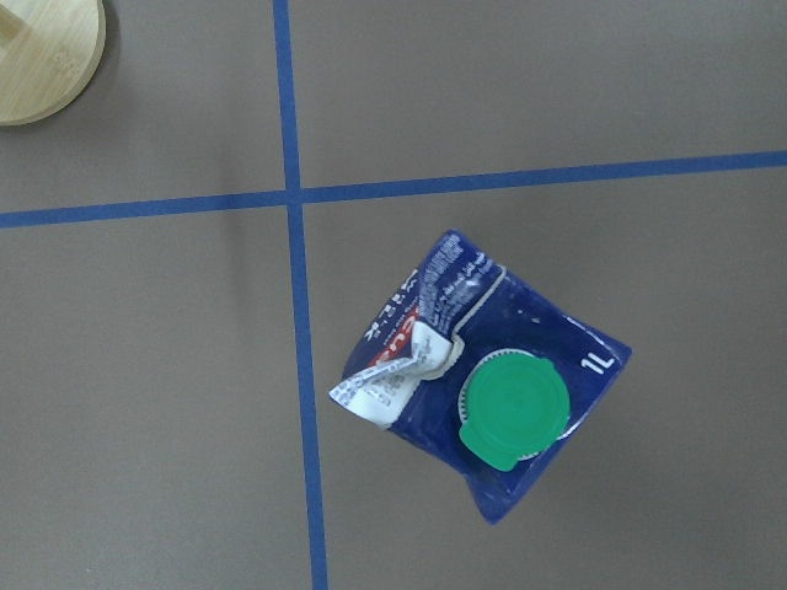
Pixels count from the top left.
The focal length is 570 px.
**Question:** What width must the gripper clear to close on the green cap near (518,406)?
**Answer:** 3.5 cm

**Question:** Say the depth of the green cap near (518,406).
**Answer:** 17.1 cm

